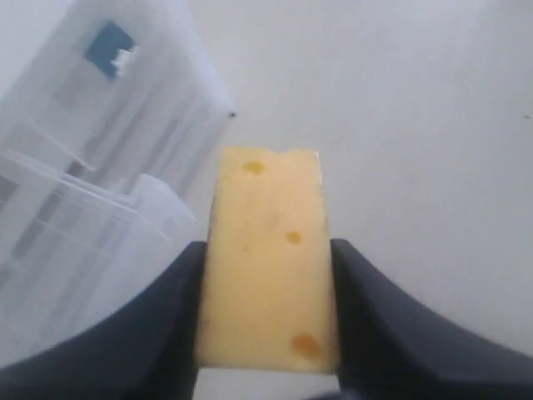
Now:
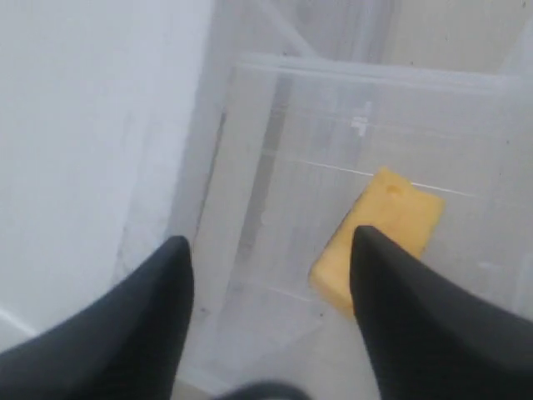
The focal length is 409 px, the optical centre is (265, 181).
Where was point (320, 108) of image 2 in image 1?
[103, 192]
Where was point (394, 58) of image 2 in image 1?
[199, 172]
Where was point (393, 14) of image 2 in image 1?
[207, 142]
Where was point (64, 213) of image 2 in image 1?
out of view
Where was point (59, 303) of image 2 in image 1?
out of view
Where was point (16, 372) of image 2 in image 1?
on the gripper
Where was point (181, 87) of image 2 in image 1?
out of view
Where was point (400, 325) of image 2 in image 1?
on the gripper
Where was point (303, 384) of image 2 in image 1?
out of view
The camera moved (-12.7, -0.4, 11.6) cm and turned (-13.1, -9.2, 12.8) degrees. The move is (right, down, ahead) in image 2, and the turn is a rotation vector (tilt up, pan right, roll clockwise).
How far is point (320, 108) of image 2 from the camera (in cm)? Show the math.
In image 1: (103, 192)
Lens distortion: small
With the camera's turn undone = (103, 192) rotated by (13.1, 9.2, -12.8) degrees = (169, 127)
Shift in x = 169 − 320 = -151 px
Pixels from centre = 169 − 265 = -96 px
Depth = (focal length × move right − pixels from centre × move ahead) ÷ shift = (409 × (-12.7) − (-96) × 11.6) ÷ (-151) = (-5194.3 − (-1113.6)) ÷ (-151) = -4080.7 ÷ (-151) = 27.0 cm
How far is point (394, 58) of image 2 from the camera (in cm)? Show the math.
In image 1: (199, 172)
Lens distortion: small
With the camera's turn undone = (199, 172) rotated by (13.1, 9.2, -12.8) degrees = (253, 86)
Shift in x = 253 − 394 = -141 px
Pixels from centre = 253 − 265 = -12 px
Depth = (focal length × move right − pixels from centre × move ahead) ÷ shift = (409 × (-12.7) − (-12) × 11.6) ÷ (-141) = (-5194.3 − (-139.2)) ÷ (-141) = -5055.1 ÷ (-141) = 35.9 cm
